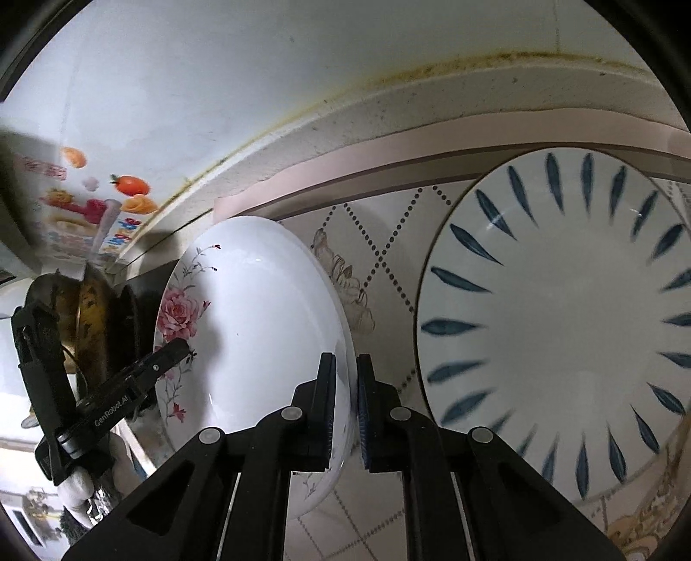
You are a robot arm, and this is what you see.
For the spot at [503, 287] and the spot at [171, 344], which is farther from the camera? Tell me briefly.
The spot at [171, 344] is further.
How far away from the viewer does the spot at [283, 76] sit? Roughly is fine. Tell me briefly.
14 cm or so.
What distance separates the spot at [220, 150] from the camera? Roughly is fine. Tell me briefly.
Estimated at 22 cm.
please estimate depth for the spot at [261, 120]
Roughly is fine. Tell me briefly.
18 cm.
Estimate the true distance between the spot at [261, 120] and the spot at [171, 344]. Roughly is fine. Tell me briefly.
That's roughly 21 cm.
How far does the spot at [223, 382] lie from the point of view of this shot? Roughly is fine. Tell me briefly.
20 cm or so.
